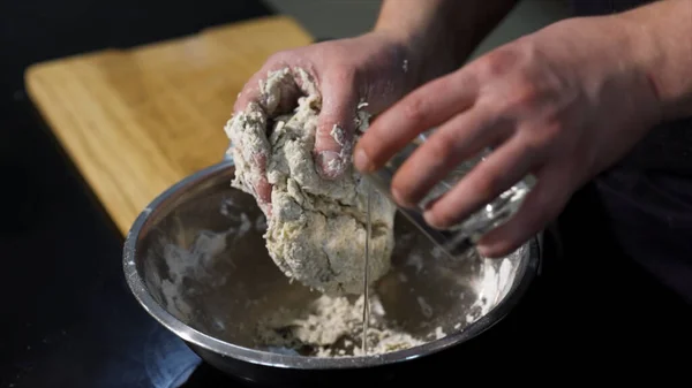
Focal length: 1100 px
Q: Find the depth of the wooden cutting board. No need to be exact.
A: 0.82 m
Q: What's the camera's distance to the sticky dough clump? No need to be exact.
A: 0.56 m
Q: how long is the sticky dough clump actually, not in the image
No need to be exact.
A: 0.12 m
